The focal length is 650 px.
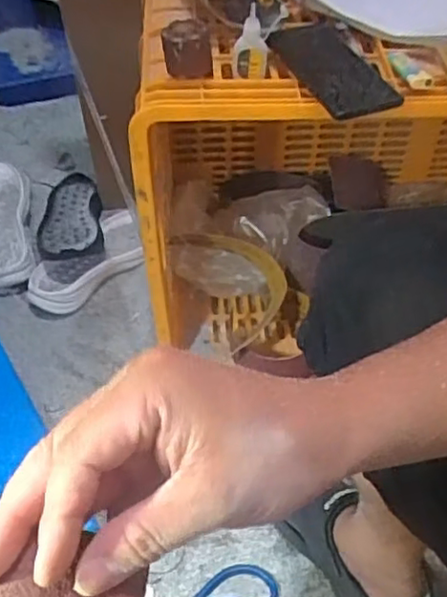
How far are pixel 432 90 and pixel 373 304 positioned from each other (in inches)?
12.89

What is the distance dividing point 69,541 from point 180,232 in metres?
0.771

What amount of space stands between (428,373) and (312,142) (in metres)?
0.909

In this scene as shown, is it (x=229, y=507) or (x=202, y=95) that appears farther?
(x=202, y=95)

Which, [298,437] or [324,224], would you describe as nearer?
[298,437]

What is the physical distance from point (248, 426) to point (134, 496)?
0.064 m

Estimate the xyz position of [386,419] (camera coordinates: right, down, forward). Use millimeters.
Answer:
(68, 51, 269)

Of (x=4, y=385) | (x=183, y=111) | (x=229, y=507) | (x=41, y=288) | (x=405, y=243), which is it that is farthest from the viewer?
(x=41, y=288)

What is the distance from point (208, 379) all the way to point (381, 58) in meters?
0.569

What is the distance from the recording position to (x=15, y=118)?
1.447 metres

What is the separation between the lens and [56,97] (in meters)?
1.486

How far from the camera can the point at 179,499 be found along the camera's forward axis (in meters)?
0.234

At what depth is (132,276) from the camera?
114.4 centimetres

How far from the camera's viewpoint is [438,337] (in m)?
0.323

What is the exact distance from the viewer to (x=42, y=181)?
130.5 cm

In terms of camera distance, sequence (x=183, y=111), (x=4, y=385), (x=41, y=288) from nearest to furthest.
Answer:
(x=183, y=111) < (x=4, y=385) < (x=41, y=288)

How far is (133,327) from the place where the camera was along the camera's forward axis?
1068mm

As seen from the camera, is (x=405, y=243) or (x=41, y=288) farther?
(x=41, y=288)

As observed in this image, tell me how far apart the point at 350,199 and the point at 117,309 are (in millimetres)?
486

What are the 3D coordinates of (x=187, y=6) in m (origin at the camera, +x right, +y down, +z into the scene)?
(-0.042, -0.349, 0.797)

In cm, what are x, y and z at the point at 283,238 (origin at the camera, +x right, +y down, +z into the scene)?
(9.4, -9.3, 102.2)

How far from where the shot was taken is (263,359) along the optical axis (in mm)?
906

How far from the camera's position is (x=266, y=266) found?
38.49 inches
